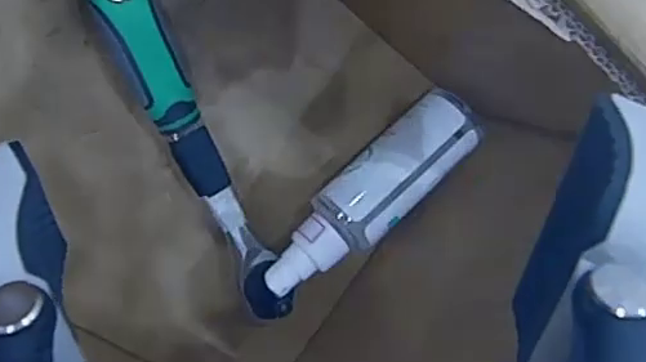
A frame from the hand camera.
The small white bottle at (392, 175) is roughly 3.8 centimeters across.
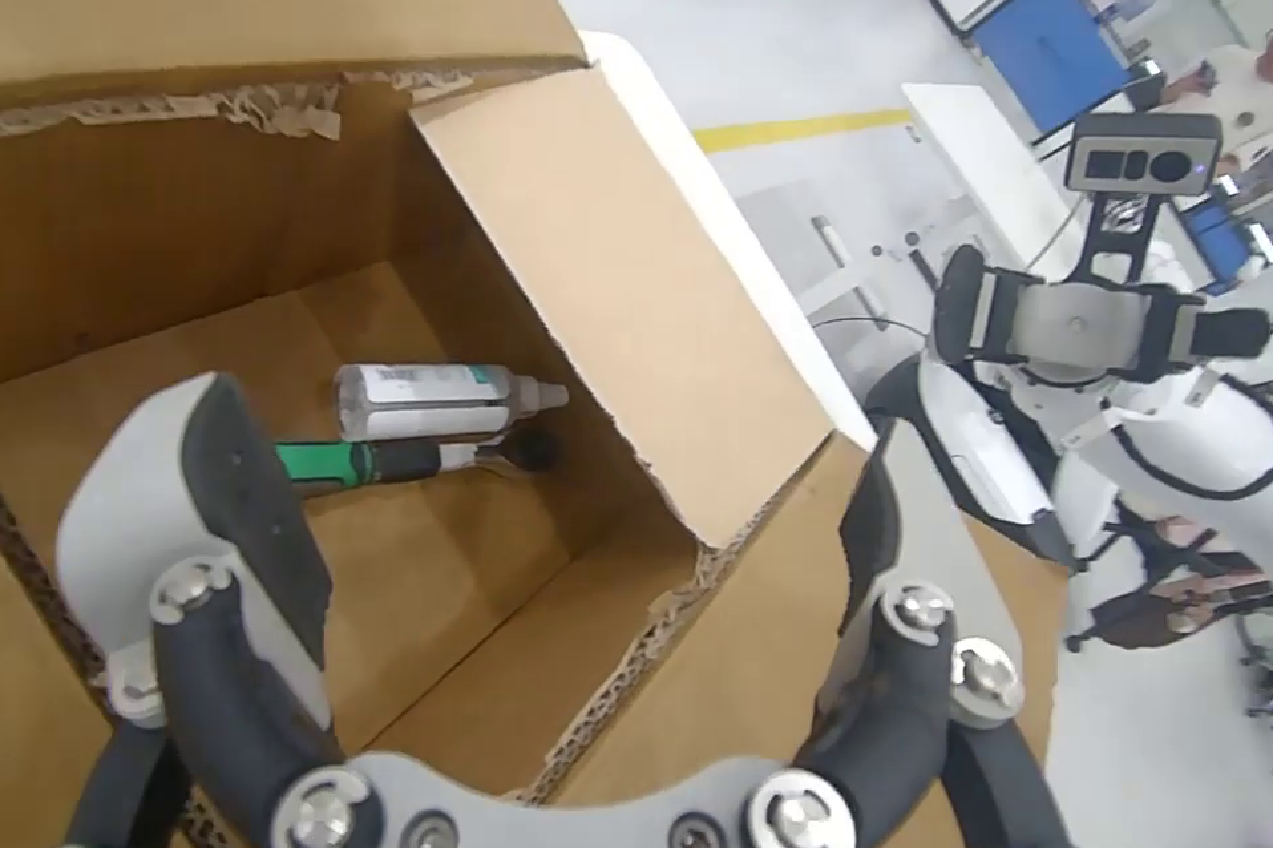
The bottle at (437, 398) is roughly 3.8 centimeters across.
